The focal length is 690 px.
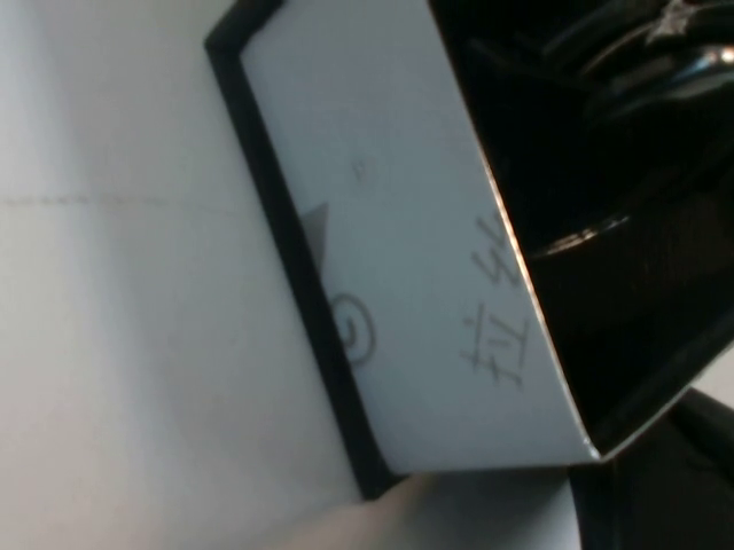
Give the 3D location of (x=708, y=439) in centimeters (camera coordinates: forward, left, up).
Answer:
(8.9, -4.4, -2.0)

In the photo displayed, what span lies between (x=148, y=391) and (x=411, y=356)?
30 mm

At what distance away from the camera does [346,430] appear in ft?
0.291

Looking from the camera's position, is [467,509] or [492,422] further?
[467,509]

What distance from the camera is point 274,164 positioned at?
8.8 centimetres

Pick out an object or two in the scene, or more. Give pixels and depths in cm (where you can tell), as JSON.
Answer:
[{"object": "white side panel", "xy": [401, 264], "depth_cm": 7.8}, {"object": "glasses", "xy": [625, 69]}]

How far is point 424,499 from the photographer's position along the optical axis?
0.096 meters

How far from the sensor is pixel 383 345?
84 millimetres

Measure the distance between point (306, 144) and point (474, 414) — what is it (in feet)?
0.122

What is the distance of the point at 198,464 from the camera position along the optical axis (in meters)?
0.077

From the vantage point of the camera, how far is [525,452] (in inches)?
2.91

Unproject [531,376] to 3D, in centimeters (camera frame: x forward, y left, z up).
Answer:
(7.0, -1.7, -0.9)

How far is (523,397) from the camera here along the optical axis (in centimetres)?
7.2

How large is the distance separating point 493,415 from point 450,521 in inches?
1.16

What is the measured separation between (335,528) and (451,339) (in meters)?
0.029

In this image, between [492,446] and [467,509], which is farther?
[467,509]

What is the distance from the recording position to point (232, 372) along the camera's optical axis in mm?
81
